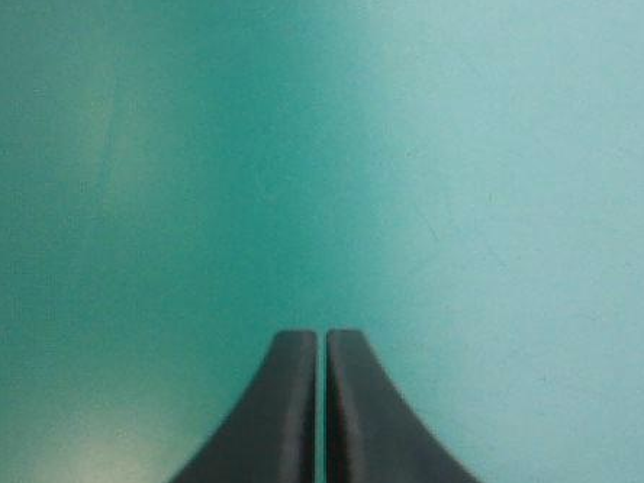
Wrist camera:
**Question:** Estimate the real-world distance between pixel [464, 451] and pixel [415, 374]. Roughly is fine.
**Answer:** about 4 cm

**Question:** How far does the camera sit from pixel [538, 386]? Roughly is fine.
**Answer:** about 33 cm

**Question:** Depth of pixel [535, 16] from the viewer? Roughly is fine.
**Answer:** about 39 cm

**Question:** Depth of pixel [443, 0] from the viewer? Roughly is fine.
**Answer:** about 40 cm

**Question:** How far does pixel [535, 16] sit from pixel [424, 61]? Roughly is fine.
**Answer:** about 7 cm

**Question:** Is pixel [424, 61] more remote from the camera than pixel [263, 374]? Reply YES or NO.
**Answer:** YES

